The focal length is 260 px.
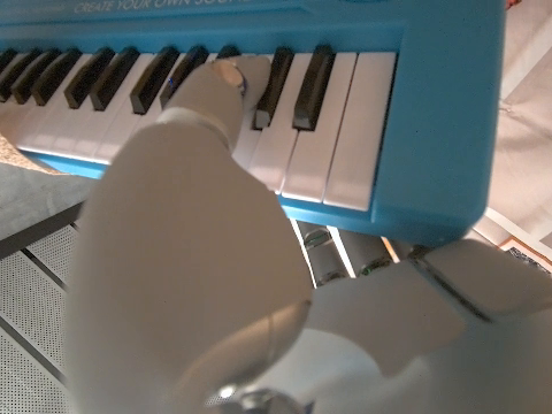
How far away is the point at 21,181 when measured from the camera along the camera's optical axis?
106.2 centimetres

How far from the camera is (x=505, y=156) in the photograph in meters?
0.415

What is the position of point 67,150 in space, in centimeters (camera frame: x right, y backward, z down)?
(-9.9, -13.2, -2.5)

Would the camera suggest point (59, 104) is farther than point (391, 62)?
Yes

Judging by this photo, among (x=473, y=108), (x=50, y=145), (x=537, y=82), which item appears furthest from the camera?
(x=537, y=82)

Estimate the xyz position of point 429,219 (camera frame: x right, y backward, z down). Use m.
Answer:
(0.046, -0.073, 0.003)

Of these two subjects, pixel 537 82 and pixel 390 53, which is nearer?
pixel 390 53

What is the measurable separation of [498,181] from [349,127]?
1.656 ft

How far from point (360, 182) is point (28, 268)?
1.527 m

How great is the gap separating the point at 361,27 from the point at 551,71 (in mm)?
462

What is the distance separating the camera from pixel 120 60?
141 mm

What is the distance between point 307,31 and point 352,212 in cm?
7.5

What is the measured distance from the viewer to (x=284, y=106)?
0.105m

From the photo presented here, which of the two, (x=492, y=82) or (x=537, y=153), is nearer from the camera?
(x=492, y=82)

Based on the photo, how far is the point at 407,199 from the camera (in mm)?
76

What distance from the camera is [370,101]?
9.6 cm

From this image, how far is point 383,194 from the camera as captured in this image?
3.12 inches

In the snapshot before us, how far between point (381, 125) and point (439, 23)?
42 millimetres

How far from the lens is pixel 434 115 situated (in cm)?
8.2

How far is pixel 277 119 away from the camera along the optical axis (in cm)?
10.4

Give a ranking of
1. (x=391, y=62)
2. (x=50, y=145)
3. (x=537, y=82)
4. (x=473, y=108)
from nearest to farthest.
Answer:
(x=473, y=108)
(x=391, y=62)
(x=50, y=145)
(x=537, y=82)

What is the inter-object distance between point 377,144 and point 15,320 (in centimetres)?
146.6

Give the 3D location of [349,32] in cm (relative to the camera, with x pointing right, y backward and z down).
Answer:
(3.0, -10.3, -6.5)
